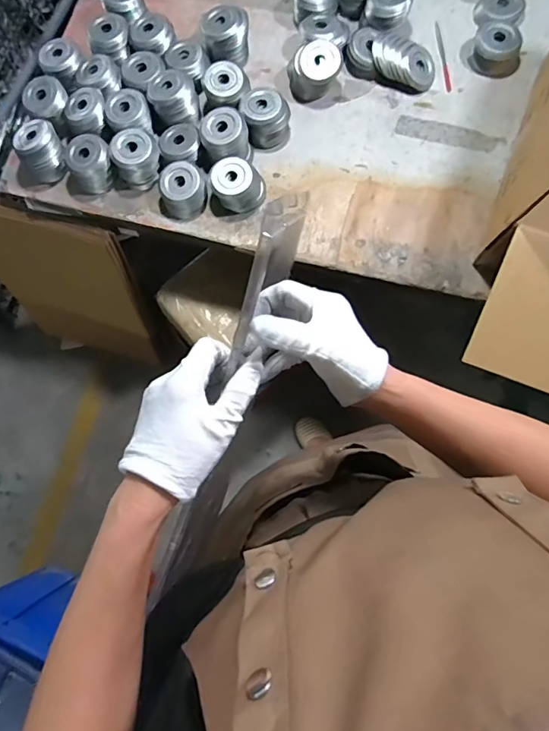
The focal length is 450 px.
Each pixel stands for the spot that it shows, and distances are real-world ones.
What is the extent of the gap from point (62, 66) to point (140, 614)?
1.07 metres

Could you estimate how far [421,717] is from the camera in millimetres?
194

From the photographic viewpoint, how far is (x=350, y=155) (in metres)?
0.91

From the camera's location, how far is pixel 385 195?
877 millimetres

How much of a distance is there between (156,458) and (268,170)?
0.75 m

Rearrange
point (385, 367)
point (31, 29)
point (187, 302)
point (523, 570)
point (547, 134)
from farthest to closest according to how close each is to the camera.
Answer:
point (31, 29)
point (187, 302)
point (547, 134)
point (385, 367)
point (523, 570)

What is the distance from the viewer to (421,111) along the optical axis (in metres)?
0.94

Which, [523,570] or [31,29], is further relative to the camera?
[31,29]

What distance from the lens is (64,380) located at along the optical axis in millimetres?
1668

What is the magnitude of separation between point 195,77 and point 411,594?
1004 millimetres

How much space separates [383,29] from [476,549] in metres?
1.11

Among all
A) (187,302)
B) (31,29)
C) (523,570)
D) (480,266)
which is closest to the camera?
(523,570)

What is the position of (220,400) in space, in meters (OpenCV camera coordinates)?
(-0.041, 0.024, 0.337)

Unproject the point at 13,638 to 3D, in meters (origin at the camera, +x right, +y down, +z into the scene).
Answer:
(-0.407, 0.419, 0.707)

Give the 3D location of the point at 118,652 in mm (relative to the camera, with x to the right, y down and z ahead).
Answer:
(-106, 190, 311)

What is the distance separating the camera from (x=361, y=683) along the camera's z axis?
21.5 cm

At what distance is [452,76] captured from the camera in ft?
3.15

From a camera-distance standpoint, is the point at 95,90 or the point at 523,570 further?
the point at 95,90

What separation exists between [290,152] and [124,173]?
352mm

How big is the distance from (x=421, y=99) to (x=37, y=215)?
869 millimetres

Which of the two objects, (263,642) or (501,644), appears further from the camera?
(263,642)

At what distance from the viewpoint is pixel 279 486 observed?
551 mm

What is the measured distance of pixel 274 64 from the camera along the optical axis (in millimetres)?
970
